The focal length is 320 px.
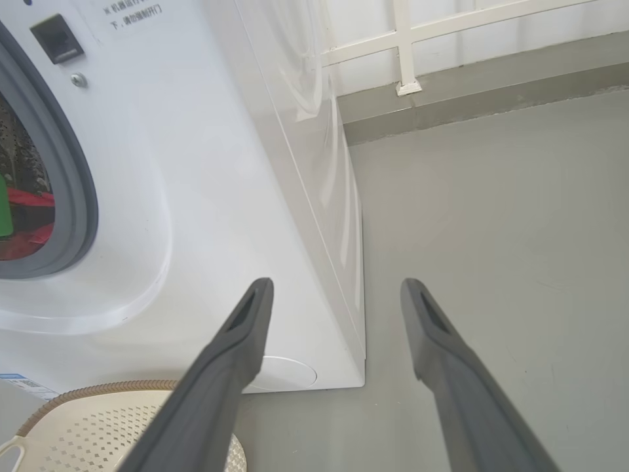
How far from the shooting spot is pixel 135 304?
1.056ft

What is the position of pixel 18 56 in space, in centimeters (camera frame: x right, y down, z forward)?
(-17.1, -10.4, 18.2)

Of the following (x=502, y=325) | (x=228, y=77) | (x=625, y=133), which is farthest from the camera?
(x=625, y=133)

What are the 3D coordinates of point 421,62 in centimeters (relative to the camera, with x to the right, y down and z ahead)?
(31.1, -50.4, 91.7)

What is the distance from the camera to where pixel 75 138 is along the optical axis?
0.216 m

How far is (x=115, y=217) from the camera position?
0.852ft

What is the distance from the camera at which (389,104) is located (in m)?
0.886

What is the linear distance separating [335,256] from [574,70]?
888 mm

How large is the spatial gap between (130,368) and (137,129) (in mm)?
332

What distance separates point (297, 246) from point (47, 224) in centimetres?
24.3

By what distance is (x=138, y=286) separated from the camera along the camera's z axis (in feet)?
1.030

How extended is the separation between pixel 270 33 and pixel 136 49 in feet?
0.340

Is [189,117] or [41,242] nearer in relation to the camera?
[189,117]

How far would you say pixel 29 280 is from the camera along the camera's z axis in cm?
33.2

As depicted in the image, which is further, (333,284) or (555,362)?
(555,362)

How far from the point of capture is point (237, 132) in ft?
0.592

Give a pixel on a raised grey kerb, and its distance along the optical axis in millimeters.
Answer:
(496,85), 813 millimeters

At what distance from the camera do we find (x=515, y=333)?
16.39 inches
